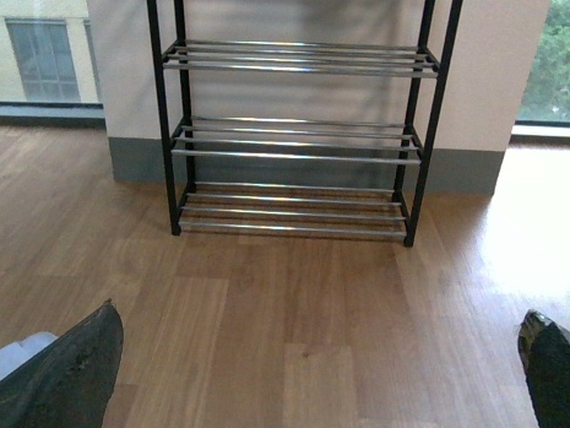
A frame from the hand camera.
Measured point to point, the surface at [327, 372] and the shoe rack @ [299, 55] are 65 cm apart.
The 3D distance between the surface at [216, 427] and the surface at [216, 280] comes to 30 cm.
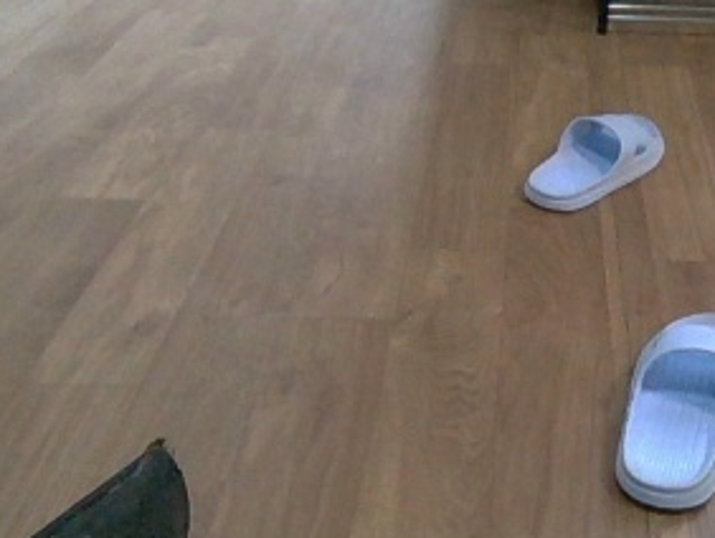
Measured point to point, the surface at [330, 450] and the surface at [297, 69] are 86 cm apart.
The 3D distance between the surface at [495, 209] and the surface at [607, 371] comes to 32 cm.
